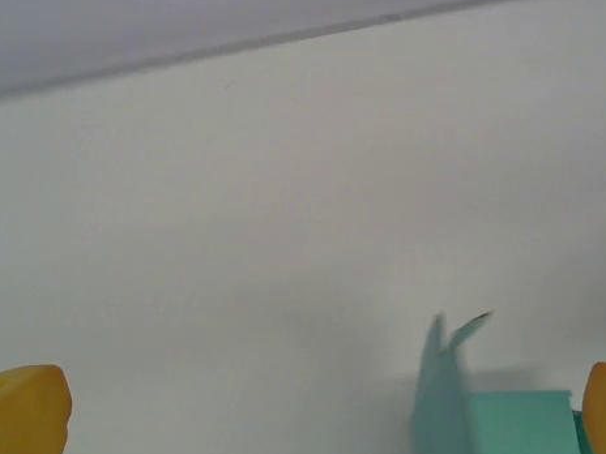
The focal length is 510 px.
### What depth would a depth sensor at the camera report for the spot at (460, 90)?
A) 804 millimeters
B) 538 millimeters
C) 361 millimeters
B

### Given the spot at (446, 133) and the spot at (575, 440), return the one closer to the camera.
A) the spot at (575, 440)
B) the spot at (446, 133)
A

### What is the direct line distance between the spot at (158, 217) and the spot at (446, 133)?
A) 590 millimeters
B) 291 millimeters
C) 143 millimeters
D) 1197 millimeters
B

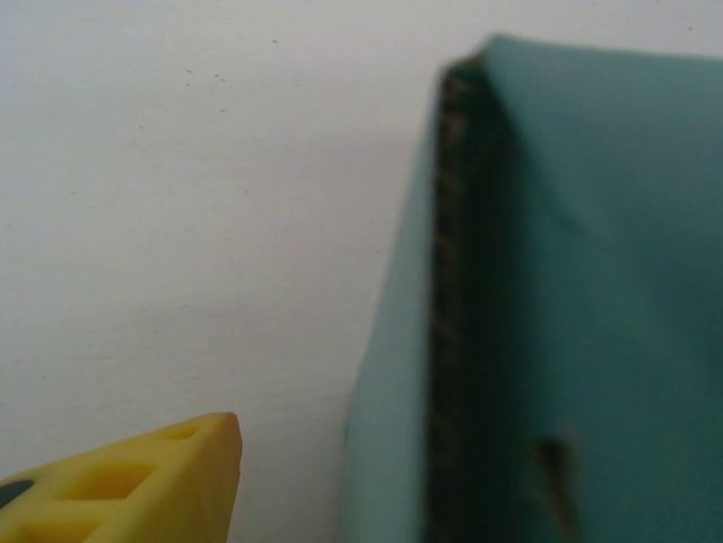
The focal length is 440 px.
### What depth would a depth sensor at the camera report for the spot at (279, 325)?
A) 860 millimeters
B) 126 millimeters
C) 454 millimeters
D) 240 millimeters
B

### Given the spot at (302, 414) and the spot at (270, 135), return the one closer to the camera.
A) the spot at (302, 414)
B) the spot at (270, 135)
A

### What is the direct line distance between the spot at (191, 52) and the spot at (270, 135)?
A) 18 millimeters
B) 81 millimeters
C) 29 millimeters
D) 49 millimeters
D

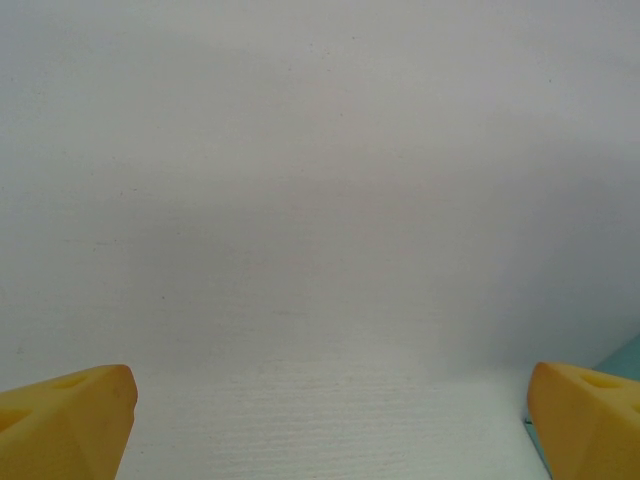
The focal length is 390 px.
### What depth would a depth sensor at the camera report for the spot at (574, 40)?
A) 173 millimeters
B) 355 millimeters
B

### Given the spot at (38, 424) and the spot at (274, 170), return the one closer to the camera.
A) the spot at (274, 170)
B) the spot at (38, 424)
B

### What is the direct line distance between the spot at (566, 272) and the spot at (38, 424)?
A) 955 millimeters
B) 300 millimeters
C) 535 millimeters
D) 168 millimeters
B

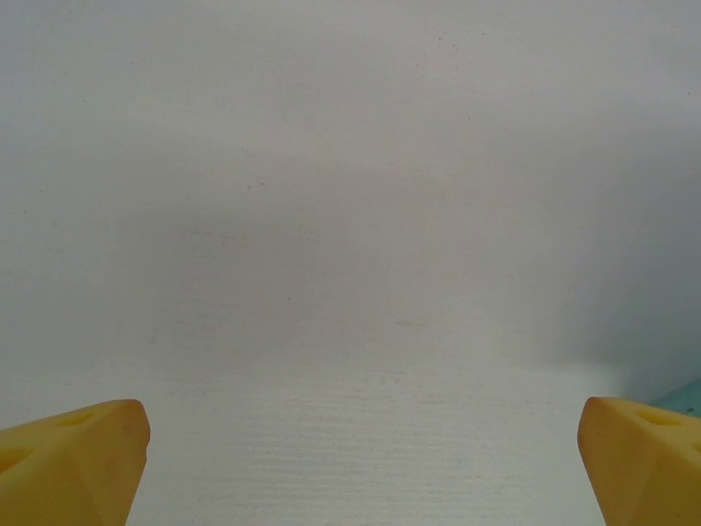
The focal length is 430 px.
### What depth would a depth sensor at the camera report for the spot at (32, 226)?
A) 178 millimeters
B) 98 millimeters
A

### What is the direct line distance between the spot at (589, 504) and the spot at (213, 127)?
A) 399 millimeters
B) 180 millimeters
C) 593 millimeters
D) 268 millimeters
D

